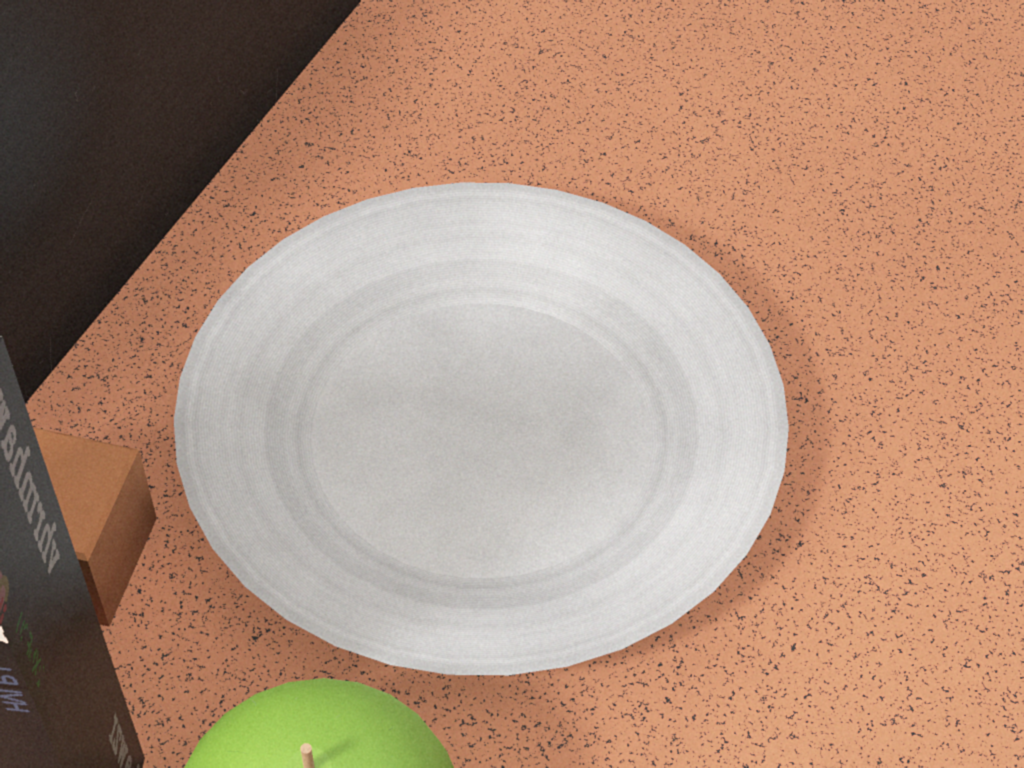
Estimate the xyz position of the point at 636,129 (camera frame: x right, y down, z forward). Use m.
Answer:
(0.045, -0.092, 0.620)

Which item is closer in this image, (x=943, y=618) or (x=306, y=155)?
(x=943, y=618)

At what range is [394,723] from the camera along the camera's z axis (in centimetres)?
41.1

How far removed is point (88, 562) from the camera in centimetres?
46.3

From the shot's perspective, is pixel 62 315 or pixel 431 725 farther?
pixel 62 315

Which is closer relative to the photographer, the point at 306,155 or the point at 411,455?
the point at 411,455

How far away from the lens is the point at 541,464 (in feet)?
1.720

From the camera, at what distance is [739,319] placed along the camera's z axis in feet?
1.777

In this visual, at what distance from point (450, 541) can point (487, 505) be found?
1.7 cm

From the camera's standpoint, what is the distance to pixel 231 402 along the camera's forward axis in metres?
0.524

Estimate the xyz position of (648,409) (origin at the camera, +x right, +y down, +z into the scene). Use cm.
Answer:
(4.3, 0.8, 53.8)

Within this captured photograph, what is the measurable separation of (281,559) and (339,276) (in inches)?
4.29

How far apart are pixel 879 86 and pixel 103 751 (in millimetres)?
376

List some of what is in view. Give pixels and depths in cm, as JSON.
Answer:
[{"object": "plate", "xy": [481, 429], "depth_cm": 53.2}]

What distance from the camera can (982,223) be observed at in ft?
1.952

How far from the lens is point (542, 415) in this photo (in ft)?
1.758

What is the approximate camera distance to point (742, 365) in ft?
1.749
